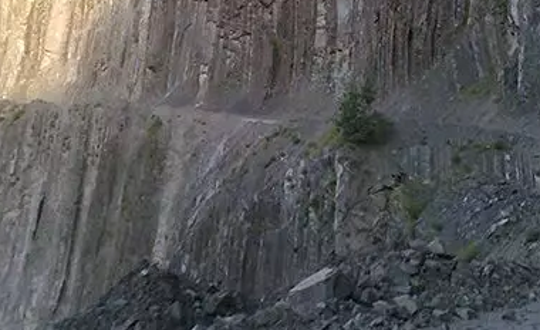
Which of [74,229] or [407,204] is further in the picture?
[74,229]

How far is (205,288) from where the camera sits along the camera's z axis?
11285mm

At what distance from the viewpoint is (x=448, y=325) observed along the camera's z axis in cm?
795

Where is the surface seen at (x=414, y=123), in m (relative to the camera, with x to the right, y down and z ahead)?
(3.77, -1.09, 23.62)

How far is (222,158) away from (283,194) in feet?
13.7

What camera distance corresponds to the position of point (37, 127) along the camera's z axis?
32.2 meters

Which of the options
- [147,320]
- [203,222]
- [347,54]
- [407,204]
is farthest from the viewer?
[347,54]

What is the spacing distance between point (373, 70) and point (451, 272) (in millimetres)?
19406

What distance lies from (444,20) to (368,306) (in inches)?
797

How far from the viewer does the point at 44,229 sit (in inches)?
1179

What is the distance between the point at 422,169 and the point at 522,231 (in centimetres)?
789

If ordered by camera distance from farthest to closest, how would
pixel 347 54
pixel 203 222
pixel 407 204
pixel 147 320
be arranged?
pixel 347 54 → pixel 203 222 → pixel 407 204 → pixel 147 320

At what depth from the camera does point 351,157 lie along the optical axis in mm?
22354

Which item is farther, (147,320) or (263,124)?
(263,124)

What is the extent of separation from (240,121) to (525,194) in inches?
522

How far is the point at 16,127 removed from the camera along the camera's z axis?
108 ft

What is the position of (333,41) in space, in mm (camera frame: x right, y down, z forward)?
(2079, -4031, 29644)

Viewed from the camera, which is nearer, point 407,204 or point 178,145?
point 407,204

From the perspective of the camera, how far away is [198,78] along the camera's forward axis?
32.4 meters

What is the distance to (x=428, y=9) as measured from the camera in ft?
90.3

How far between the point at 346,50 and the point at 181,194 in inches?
281

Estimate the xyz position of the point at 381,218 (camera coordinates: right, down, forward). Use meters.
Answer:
(2.52, 1.19, 20.54)

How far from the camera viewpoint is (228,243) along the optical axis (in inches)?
919
